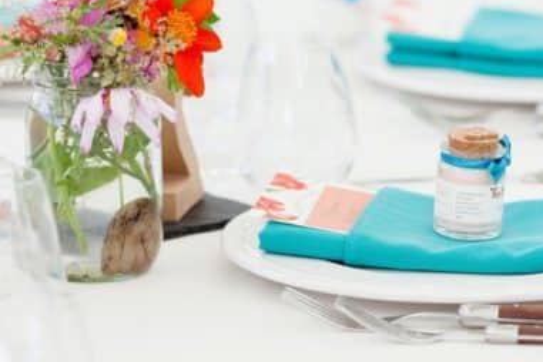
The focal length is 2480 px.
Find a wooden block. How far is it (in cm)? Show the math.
Position in the image: (178, 164)
Edge pixels: (173, 93), (181, 217)
Span in pixels = sqrt((181 - 173)^2 + (217 - 93)^2) = 124 px
Actual span: about 7.6 cm
Depth = focal length * actual span / span in pixels = 2480 * 7.6 / 124 = 152.0 cm
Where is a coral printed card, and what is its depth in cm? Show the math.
Position in the image: (312, 204)
Edge pixels: (260, 198), (364, 208)
Span in pixels = sqrt((364 - 260)^2 + (208 - 198)^2) = 104 px
Actual span: about 6.1 cm
Depth = focal length * actual span / span in pixels = 2480 * 6.1 / 104 = 145.5 cm
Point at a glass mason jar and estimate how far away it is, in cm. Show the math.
Position in the image: (94, 184)
Edge pixels: (46, 67), (134, 272)
Span in pixels = sqrt((134 - 46)^2 + (272 - 67)^2) = 223 px
Actual span: about 12.7 cm
Depth = focal length * actual span / span in pixels = 2480 * 12.7 / 223 = 141.2 cm
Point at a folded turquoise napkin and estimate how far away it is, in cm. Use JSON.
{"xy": [505, 254], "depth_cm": 138.9}
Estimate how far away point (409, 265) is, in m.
1.39
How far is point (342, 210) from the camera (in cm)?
145.0
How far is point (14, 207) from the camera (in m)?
1.24
